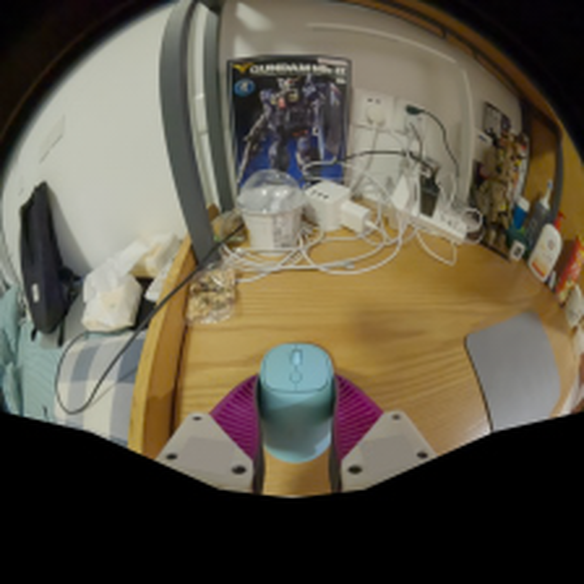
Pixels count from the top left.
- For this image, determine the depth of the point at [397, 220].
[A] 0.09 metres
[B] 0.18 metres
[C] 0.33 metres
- C
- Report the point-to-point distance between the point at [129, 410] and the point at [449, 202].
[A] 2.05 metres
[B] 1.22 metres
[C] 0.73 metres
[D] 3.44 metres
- C
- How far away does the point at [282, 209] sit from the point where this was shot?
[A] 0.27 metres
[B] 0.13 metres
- A
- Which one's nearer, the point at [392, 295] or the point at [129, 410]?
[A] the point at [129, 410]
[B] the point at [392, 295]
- A
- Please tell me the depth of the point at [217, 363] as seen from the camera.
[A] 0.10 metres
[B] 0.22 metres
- B
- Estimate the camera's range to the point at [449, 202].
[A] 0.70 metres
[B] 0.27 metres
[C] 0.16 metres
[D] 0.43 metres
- D
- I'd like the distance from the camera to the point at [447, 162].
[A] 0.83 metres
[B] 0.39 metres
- B
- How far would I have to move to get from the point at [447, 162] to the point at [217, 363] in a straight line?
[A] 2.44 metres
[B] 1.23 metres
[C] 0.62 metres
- C
